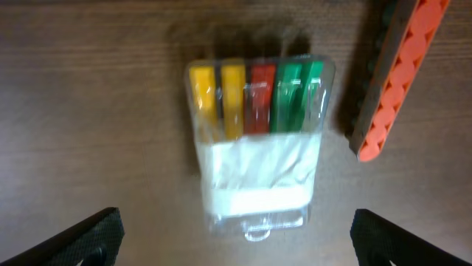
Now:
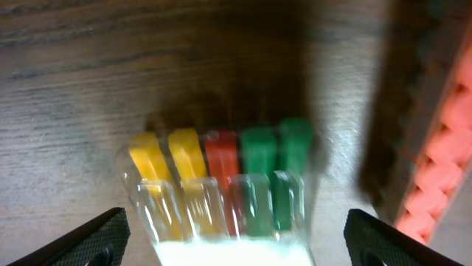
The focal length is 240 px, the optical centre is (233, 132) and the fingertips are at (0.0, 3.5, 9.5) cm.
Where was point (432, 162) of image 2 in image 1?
[390, 87]
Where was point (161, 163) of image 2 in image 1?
[214, 81]
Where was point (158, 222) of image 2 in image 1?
[214, 127]
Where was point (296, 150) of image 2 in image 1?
[315, 68]
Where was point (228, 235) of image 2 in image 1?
[268, 132]
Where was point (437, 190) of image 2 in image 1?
[391, 107]
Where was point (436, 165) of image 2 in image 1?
[392, 89]
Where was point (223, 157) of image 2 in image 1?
[268, 72]
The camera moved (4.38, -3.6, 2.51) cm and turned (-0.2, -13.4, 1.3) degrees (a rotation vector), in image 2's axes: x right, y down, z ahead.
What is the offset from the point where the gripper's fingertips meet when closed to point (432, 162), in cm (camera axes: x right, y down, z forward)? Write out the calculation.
Match in image 1: (390, 87)
Lens distortion: small
Without the rotation = (390, 87) rotated by (0.2, 13.4, -1.3) degrees = (485, 71)
Disparity in y = 71 - 162 = -91 px
Pixels from centre = 71 - 132 = -61 px
Depth = (focal length * move down - pixels from centre * move ahead) / disparity = (240 * (-3.6) - (-61) * 2.51) / (-91) = (-864 - (-153.11)) / (-91) = -710.89 / (-91) = 7.8 cm
Right of the camera = (x - centre x) * depth / focal length = (432 - 233) * 7.8 / 240 = 6.5 cm
Down from the camera = (y - centre y) * depth / focal length = (162 - 132) * 7.8 / 240 = 1.0 cm
Offset = (right, down, depth) - fingertips = (6.5, 1.0, 7.8) - (0.0, 3.5, 9.5) = (6.5, -2.5, -1.7) cm
Would the fingertips close on that exact spot? no
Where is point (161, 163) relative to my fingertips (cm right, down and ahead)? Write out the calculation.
Match in image 1: (214, 81)
Lens distortion: small
Without the rotation = (214, 81) rotated by (0.2, 13.4, -1.3) degrees = (269, 79)
Disparity in x = 269 - 161 = 108 px
Pixels from centre = 269 - 233 = 36 px
Depth = (focal length * move right - pixels from centre * move ahead) / disparity = (240 * 4.38 - 36 * 2.51) / 108 = (1051.2 - 90.36) / 108 = 960.84 / 108 = 8.9 cm
Right of the camera = (x - centre x) * depth / focal length = (161 - 233) * 8.9 / 240 = -2.7 cm
Down from the camera = (y - centre y) * depth / focal length = (163 - 132) * 8.9 / 240 = 1.1 cm
Offset = (right, down, depth) - fingertips = (-2.7, 1.1, 8.9) - (0.0, 3.5, 9.5) = (-2.7, -2.4, -0.6) cm
Would the fingertips close on that exact spot? no
